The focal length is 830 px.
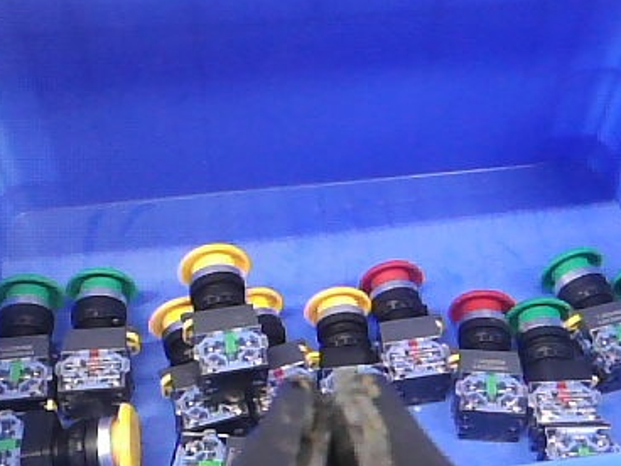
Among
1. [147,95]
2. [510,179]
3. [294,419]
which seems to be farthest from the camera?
[510,179]

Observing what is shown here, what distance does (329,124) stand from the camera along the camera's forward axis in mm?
524

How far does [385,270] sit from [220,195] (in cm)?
13.8

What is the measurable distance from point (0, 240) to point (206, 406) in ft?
0.599

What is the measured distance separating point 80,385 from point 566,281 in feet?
0.891

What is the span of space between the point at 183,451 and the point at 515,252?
0.806 feet

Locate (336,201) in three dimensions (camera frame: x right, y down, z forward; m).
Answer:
(0.017, -0.021, 0.550)

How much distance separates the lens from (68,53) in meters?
0.460

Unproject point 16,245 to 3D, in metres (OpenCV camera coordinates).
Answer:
(-0.182, 0.008, 0.517)

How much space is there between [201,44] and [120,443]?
0.220 m

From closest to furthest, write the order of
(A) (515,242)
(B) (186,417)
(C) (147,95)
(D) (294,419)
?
1. (D) (294,419)
2. (B) (186,417)
3. (C) (147,95)
4. (A) (515,242)

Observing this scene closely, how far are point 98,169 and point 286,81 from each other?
0.430 feet

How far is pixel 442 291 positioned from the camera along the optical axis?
1.633 ft

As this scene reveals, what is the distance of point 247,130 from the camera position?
1.697 feet

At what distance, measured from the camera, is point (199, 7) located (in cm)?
45.2

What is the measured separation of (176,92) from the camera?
489 mm

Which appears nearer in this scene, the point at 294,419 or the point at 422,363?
the point at 294,419

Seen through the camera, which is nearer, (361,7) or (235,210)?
(361,7)

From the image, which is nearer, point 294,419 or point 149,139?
point 294,419

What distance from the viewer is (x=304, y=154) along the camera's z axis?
0.538 meters

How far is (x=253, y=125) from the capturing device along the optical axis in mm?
516

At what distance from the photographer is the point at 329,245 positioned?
52.4 cm

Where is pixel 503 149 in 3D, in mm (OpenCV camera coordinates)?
(132, -57, 562)
